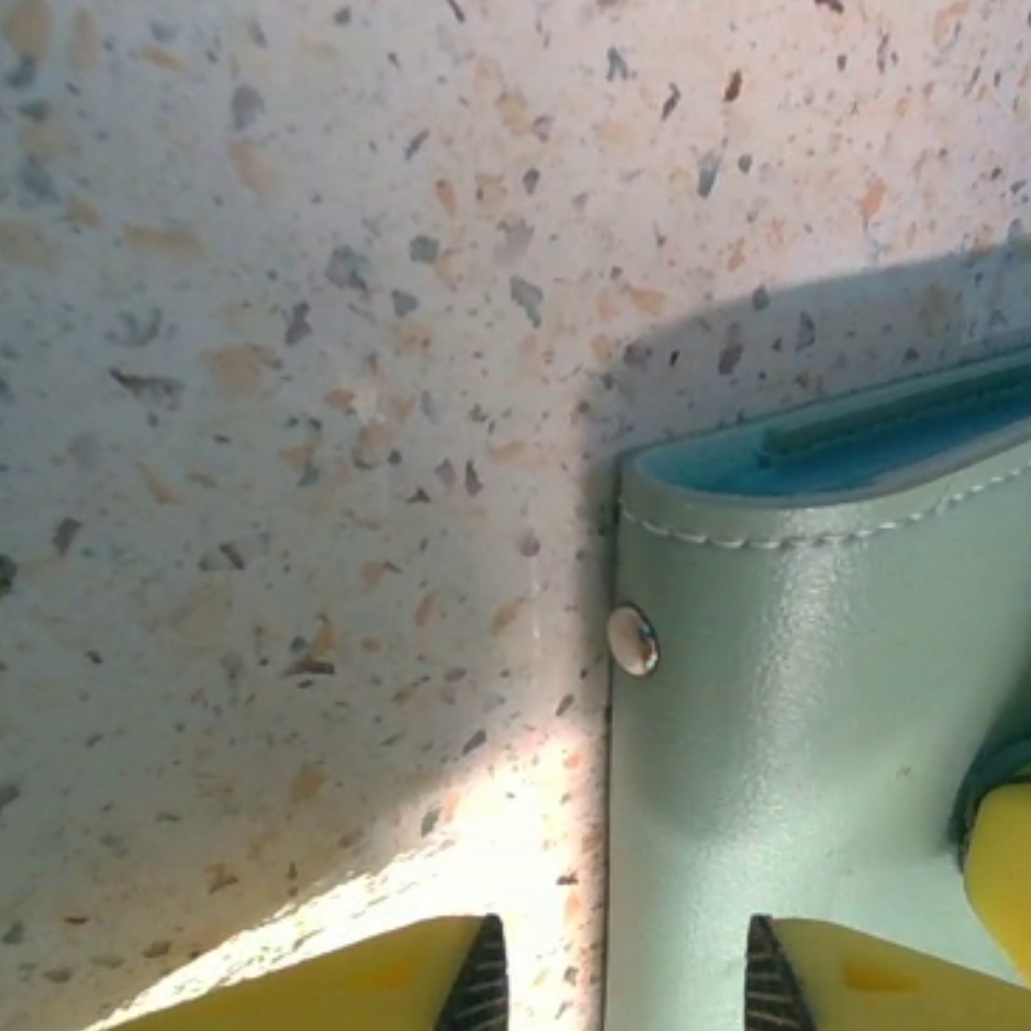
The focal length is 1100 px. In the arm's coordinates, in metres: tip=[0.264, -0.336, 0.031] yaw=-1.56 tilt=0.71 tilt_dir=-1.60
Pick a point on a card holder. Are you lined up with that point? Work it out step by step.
Card holder: at (877, 585)
Spot straight below the gripper: (497, 848)
Offset right in the image ≈ 0.030 m
Offset up in the image ≈ 0.027 m
Image right, in the arm's axes = (cos(yaw), sin(yaw)) = (cos(-1.56), sin(-1.56)) = (0.011, -1.000)
Image up, in the arm's axes = (-sin(yaw), cos(yaw)) = (1.000, 0.011)
Move = offset right * image right + offset up * image up = 0.030 * (0.011, -1.000) + 0.027 * (1.000, 0.011) = (0.027, -0.030) m
Goal = tip + move = (0.264, -0.336) + (0.027, -0.030) = (0.291, -0.366) m
Length of the move = sqrt(0.027^2 + (-0.030)^2) = 0.040 m
Lined up (within 0.02 m)? 0.040 >= 0.02, so no
